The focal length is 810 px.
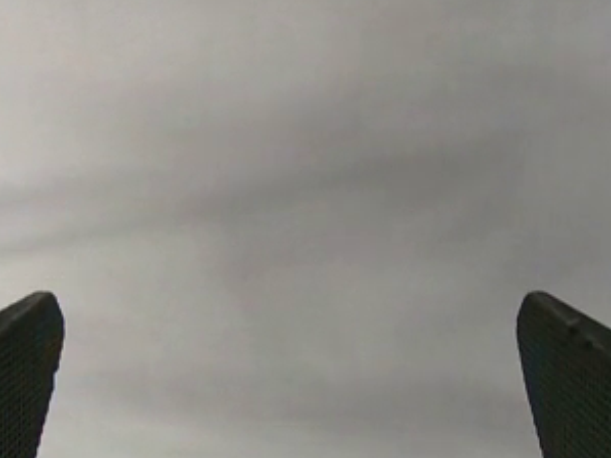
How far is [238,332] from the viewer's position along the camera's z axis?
8.81 inches

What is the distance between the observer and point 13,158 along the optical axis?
0.220 m

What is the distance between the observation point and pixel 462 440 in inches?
8.70

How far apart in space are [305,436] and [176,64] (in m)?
0.109

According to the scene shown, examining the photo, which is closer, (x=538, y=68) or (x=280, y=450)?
(x=538, y=68)

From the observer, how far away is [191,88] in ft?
0.673

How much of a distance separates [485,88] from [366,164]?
0.034m

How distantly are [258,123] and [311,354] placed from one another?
0.065m

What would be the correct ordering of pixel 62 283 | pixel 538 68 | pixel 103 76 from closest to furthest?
pixel 538 68, pixel 103 76, pixel 62 283

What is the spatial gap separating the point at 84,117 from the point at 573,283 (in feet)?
0.439

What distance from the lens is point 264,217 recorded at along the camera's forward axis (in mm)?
212

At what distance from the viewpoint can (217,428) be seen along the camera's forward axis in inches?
9.22

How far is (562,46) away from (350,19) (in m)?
0.050

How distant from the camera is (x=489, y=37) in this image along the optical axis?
0.618 feet

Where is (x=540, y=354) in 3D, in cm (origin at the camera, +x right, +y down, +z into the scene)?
(4.0, 2.1, 13.6)

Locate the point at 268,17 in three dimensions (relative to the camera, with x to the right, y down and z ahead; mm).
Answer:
(-9, -52, 196)

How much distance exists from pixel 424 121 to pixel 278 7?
4.5cm

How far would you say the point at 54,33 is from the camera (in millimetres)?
208

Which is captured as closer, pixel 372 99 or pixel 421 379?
pixel 372 99

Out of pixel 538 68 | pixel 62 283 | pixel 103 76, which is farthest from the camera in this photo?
pixel 62 283

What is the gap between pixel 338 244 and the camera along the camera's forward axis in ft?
0.691

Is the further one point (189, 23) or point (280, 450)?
point (280, 450)

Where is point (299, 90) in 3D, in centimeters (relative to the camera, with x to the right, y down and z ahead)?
(-0.2, -3.5, 20.0)
